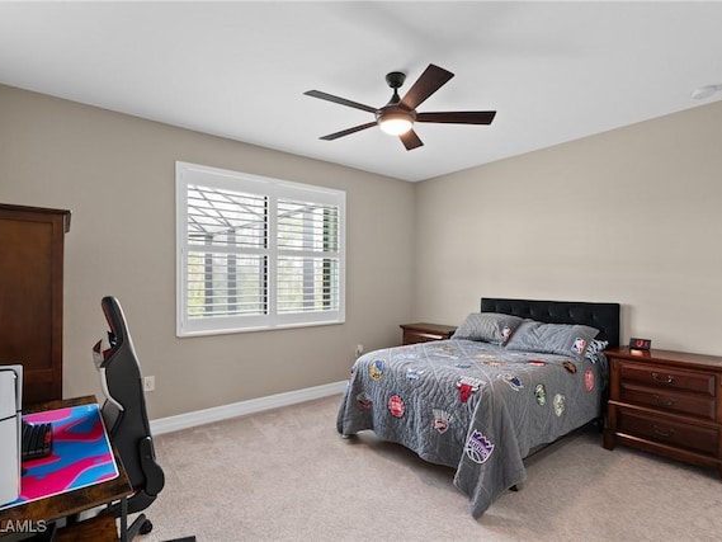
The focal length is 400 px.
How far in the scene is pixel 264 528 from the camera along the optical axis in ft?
6.81

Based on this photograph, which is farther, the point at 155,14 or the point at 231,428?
the point at 231,428

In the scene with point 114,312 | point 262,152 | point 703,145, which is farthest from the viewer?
point 262,152

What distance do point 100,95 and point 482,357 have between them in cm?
342

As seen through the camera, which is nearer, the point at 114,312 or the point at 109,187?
the point at 114,312

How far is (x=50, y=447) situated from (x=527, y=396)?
2397mm

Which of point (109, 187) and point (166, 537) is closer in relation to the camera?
point (166, 537)

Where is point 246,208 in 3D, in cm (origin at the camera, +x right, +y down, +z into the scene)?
(-110, -60, 387)

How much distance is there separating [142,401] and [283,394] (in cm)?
244

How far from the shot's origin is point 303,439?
318 centimetres

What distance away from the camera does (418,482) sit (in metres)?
2.52

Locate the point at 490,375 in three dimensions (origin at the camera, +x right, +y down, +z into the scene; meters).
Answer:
(0.83, 0.67, 2.54)

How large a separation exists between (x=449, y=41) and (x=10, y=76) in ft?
9.17

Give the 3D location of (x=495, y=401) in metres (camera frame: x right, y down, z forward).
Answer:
(0.78, 0.76, 2.30)

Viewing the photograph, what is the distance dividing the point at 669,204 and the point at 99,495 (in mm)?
3961

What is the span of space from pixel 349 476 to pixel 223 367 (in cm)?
167

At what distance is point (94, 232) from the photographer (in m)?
3.07

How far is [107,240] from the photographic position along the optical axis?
3118 mm

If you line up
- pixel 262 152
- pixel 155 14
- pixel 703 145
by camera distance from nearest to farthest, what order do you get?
pixel 155 14
pixel 703 145
pixel 262 152

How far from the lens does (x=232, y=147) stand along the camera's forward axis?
377 cm

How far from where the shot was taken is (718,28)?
6.69 ft

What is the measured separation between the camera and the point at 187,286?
138 inches

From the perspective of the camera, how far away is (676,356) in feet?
9.44
